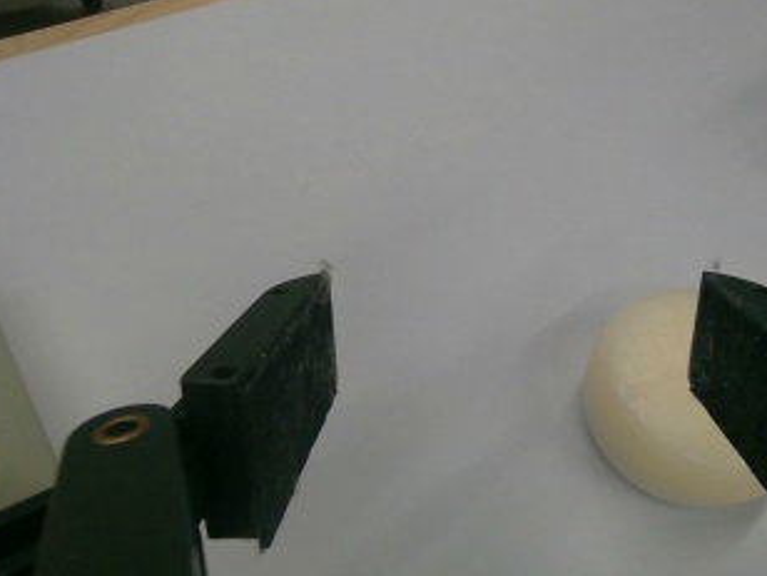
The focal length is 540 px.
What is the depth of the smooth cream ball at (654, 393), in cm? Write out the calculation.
Real size ≈ 5.9 cm
Endpoints: (626, 310), (692, 504)
Size in the image = √((692 - 626)² + (504 - 310)²) = 205 px
Distance = focal length · real size / size in the image = 540 · 5.9 / 205 = 15.5 cm
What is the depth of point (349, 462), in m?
0.17
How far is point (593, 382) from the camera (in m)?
0.17
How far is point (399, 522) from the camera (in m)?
0.16
